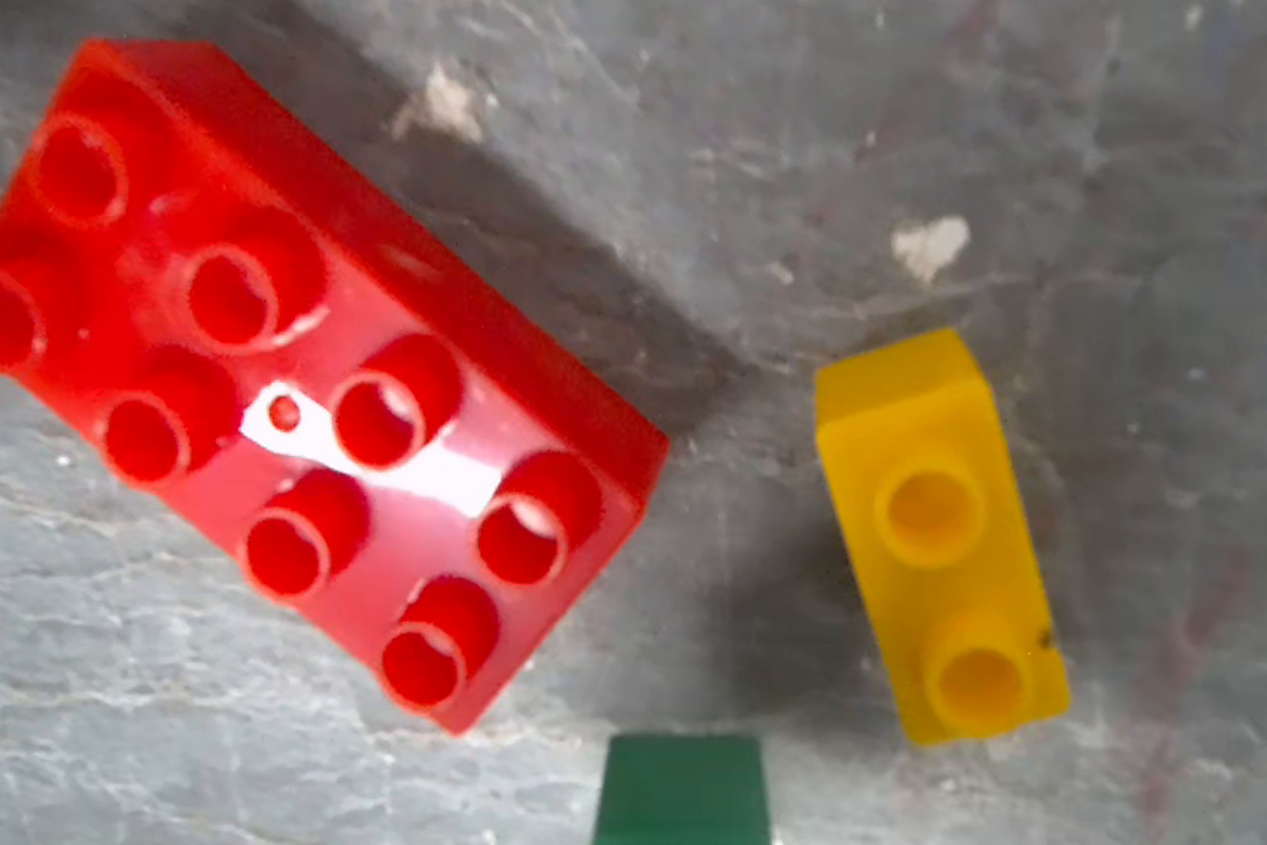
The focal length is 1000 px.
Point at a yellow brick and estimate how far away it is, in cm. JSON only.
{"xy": [912, 441], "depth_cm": 8.8}
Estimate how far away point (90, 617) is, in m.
0.127
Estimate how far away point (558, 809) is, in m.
0.126
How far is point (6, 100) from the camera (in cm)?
11.0
